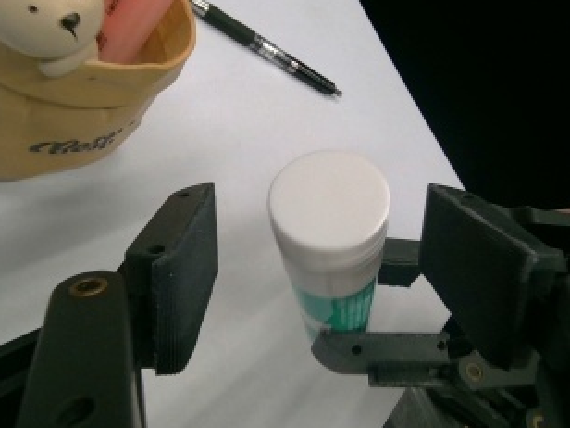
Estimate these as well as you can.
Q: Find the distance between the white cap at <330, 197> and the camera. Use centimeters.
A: 8.8
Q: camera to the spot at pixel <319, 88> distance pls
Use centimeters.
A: 33.5
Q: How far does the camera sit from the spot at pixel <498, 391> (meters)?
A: 0.121
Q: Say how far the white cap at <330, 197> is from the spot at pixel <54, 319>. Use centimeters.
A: 5.6
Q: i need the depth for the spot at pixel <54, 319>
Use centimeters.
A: 6.3
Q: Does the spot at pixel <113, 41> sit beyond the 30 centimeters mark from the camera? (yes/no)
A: no
